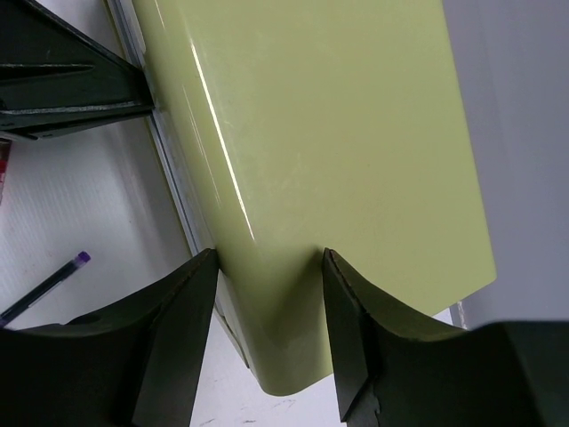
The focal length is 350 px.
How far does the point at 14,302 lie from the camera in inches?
11.08

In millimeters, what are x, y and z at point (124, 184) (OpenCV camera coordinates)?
(-142, -30, 307)

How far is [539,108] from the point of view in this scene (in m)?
0.31

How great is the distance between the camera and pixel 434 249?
17.3 centimetres

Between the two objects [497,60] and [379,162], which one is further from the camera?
[497,60]

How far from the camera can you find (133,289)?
0.31 metres

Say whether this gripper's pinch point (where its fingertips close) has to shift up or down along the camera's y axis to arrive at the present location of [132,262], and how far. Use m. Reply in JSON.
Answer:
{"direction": "down", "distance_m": 0.023}

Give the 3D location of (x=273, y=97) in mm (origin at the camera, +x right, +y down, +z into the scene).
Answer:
(-5, -49, 140)

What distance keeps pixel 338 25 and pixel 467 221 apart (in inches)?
4.54

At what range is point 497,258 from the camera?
403mm

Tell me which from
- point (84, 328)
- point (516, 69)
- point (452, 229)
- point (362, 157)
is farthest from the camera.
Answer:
point (516, 69)

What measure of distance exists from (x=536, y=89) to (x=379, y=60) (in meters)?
0.24

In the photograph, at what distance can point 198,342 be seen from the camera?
4.54 inches

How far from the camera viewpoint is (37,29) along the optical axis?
6.52 inches

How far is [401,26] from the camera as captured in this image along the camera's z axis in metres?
0.16

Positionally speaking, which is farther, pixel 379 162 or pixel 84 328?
pixel 379 162

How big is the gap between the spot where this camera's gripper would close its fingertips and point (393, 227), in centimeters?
6.0

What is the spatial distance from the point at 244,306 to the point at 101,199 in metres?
0.22

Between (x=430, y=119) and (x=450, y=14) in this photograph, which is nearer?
(x=430, y=119)

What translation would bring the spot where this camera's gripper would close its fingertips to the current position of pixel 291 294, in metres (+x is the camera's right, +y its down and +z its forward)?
(0.009, 0.015, -0.004)

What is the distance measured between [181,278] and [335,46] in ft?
0.37

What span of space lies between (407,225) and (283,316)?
7.3cm

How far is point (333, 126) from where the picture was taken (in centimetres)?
15.0

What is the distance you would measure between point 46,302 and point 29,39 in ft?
0.70

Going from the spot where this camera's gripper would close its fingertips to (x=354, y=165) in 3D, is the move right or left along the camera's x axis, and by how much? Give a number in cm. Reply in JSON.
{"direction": "right", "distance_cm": 3.7}

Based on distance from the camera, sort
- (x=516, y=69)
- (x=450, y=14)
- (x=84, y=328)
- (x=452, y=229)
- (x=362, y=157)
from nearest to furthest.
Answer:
(x=84, y=328) < (x=362, y=157) < (x=452, y=229) < (x=516, y=69) < (x=450, y=14)

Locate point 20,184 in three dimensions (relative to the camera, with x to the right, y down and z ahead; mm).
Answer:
(-214, -28, 279)
